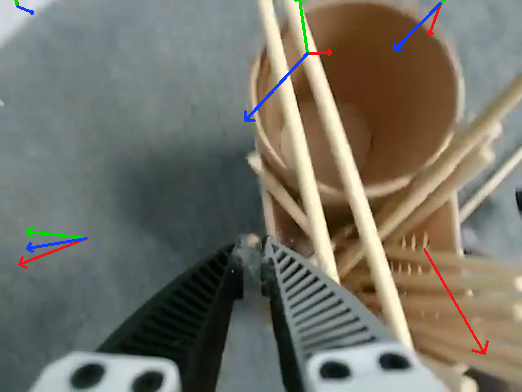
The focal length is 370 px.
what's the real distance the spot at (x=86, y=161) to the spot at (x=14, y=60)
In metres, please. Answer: 0.132 m
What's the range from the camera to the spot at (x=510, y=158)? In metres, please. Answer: 0.296 m
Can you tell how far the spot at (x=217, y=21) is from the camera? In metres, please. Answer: 0.345 m
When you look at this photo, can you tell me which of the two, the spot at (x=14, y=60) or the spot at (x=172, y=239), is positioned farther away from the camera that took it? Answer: the spot at (x=14, y=60)
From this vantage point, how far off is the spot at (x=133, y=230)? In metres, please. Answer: 0.315 m
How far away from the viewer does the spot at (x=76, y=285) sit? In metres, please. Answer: 0.312 m
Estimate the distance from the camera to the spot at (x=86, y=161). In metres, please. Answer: 0.331 m
